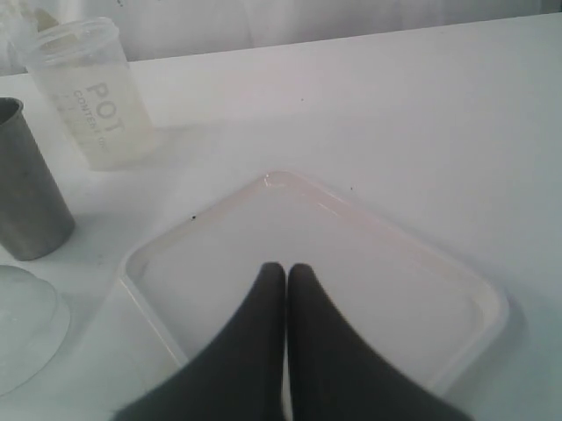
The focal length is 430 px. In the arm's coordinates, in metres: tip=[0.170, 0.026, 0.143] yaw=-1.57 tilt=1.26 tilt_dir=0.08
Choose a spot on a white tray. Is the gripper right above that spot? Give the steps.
White tray: at (430, 315)
Spot straight below the gripper: below the image
Offset right in the image ~ 0.067 m
Offset up in the image ~ 0.097 m
Image right, in the arm's axes = (cos(yaw), sin(yaw)) = (cos(-1.57), sin(-1.57)) = (0.001, -1.000)
Image up, in the arm's axes = (-sin(yaw), cos(yaw)) = (1.000, 0.001)
Move = offset right * image right + offset up * image up = 0.067 * (0.001, -1.000) + 0.097 * (1.000, 0.001) = (0.097, -0.067) m
Target = tip + move = (0.170, 0.026) + (0.097, -0.067) = (0.267, -0.041) m
Length of the move = sqrt(0.097**2 + (-0.067)**2) = 0.118 m
Lined up (within 0.02 m)? 0.118 >= 0.02, so no
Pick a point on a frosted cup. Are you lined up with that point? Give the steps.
Frosted cup: at (75, 60)
Spot straight below the gripper: below the image
Offset right in the image ~ -0.206 m
Offset up in the image ~ 0.332 m
Image right, in the arm's axes = (cos(yaw), sin(yaw)) = (cos(-1.57), sin(-1.57)) = (0.001, -1.000)
Image up, in the arm's axes = (-sin(yaw), cos(yaw)) = (1.000, 0.001)
Move = offset right * image right + offset up * image up = -0.206 * (0.001, -1.000) + 0.332 * (1.000, 0.001) = (0.332, 0.206) m
Target = tip + move = (0.170, 0.026) + (0.332, 0.206) = (0.502, 0.232) m
Length of the move = sqrt(0.332**2 + 0.206**2) = 0.391 m
Lined up (within 0.02 m)? 0.391 >= 0.02, so no
